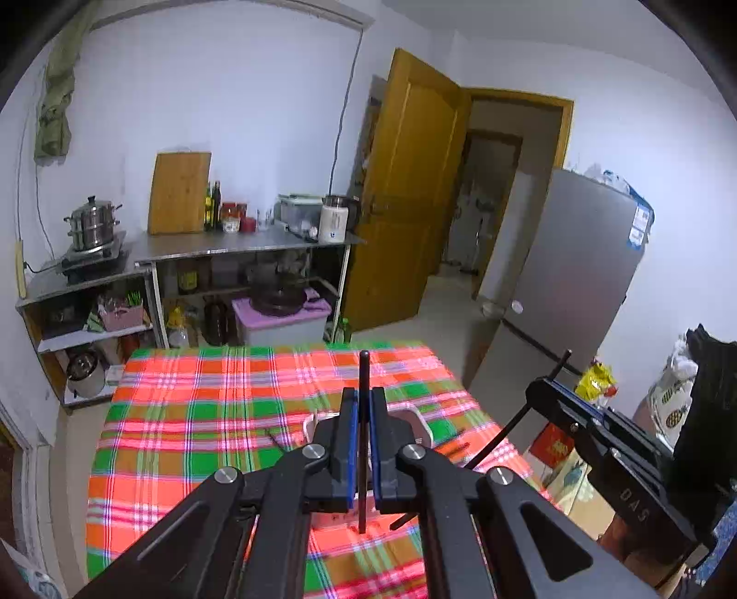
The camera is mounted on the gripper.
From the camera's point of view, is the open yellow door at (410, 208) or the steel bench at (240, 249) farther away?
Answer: The open yellow door
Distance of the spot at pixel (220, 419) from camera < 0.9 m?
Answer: Yes
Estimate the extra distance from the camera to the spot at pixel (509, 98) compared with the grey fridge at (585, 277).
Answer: Approx. 0.40 m
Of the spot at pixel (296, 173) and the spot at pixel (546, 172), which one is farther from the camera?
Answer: The spot at pixel (546, 172)
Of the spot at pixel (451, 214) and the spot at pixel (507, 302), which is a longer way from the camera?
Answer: The spot at pixel (451, 214)
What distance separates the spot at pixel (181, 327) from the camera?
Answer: Approx. 1.31 m
